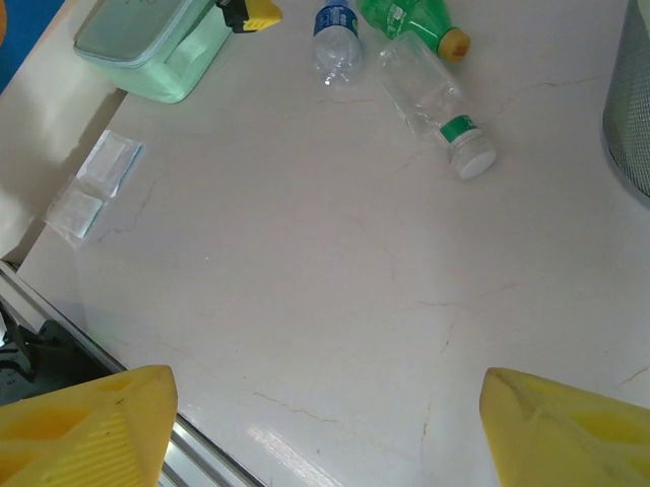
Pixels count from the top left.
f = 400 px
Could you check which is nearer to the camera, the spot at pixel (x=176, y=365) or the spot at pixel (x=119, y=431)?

The spot at pixel (x=119, y=431)

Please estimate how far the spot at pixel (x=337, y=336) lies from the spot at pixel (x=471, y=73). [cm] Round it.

~32 centimetres

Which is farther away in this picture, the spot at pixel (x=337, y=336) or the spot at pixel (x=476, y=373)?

The spot at pixel (x=337, y=336)

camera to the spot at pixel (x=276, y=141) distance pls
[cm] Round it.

~52 centimetres

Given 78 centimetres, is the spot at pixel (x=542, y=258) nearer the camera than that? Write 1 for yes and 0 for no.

1

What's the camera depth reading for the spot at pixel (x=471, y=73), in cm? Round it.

~43 centimetres

